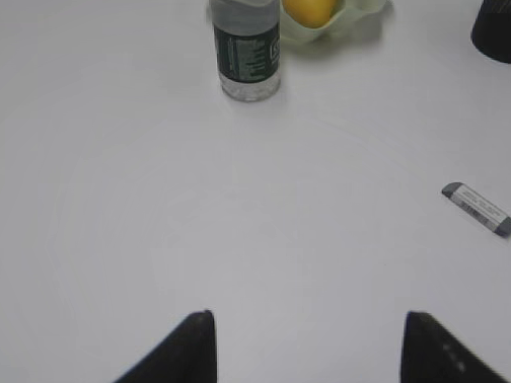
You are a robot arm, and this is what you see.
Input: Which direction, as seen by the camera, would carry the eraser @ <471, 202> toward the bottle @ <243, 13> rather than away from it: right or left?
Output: left
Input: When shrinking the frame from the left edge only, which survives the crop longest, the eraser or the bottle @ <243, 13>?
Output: the eraser
